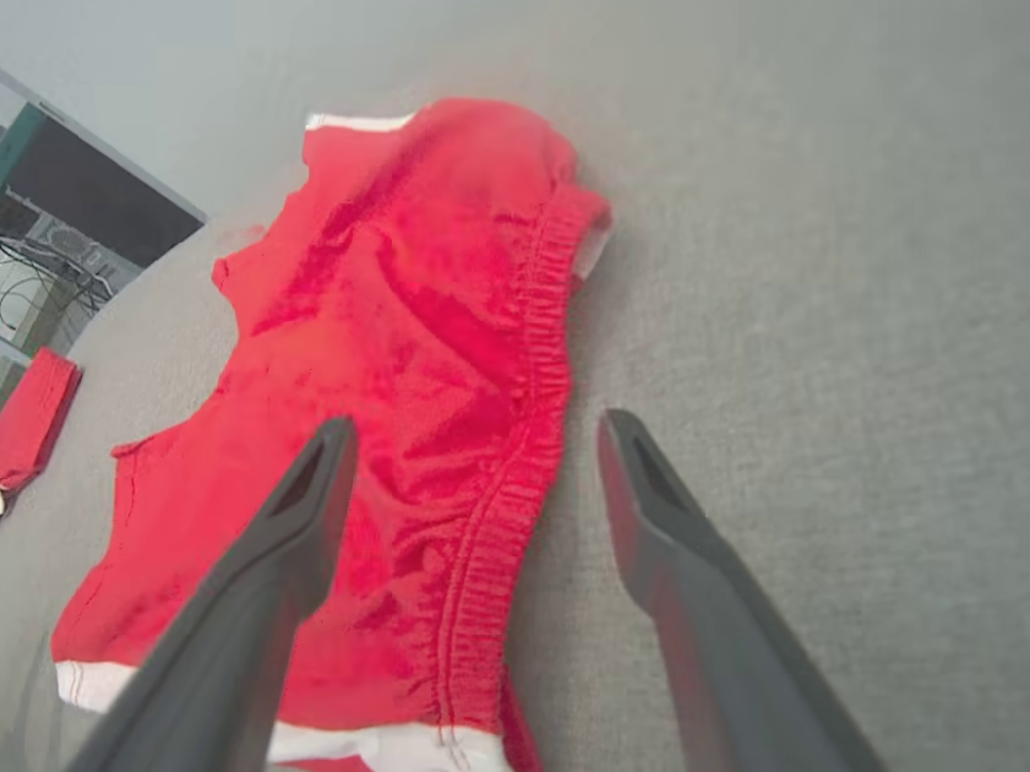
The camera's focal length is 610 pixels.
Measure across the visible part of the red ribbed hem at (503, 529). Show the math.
Real span ≈ 17.3 cm
Edges: (459, 724), (582, 189)
Span in pixels = √((582 − 459)² + (724 − 189)²) = 549 px
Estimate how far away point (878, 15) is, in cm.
21.8
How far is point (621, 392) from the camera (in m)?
0.200
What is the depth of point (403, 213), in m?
0.280
